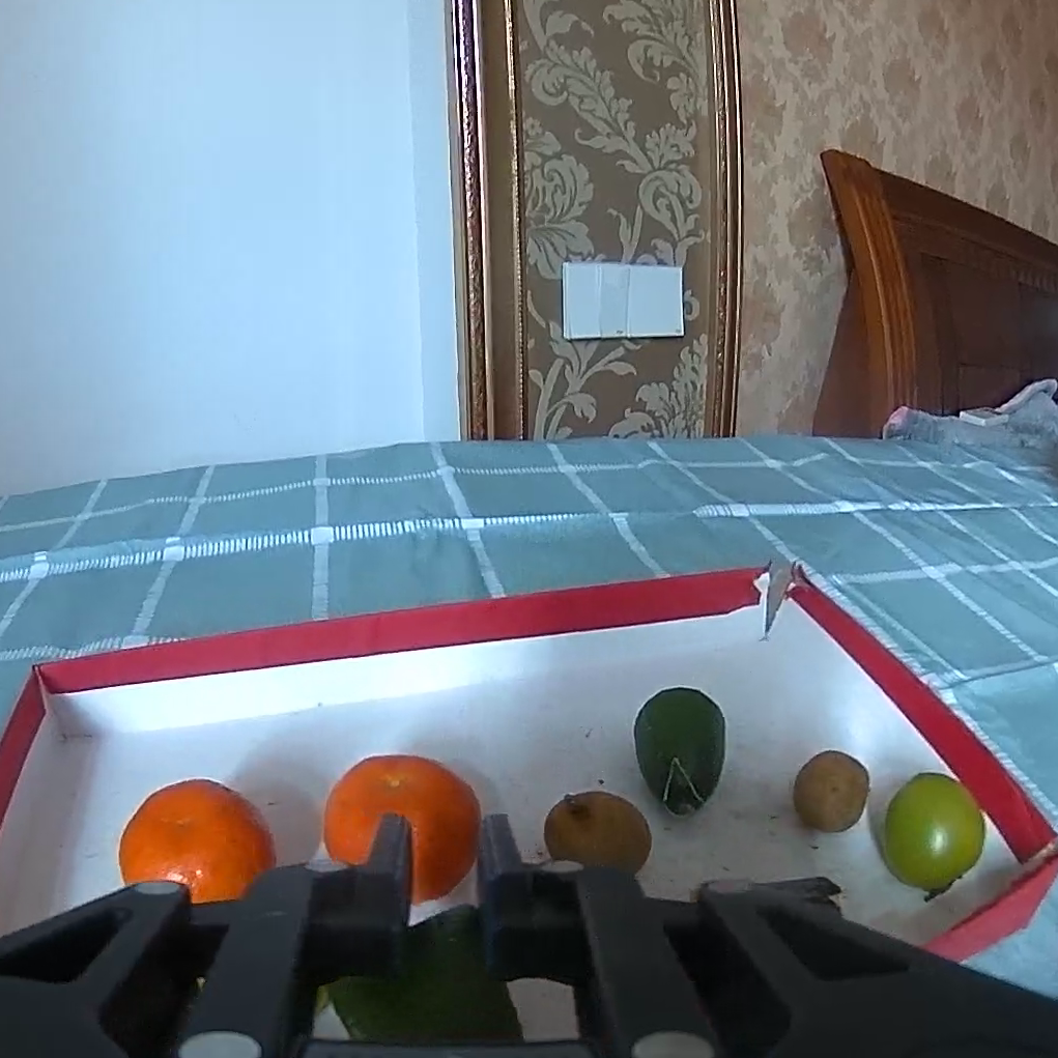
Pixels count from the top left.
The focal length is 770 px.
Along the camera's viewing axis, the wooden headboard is 99.1 centimeters out.
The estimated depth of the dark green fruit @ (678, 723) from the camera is 23.8 centimeters.
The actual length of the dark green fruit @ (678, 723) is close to 4.2 centimeters.
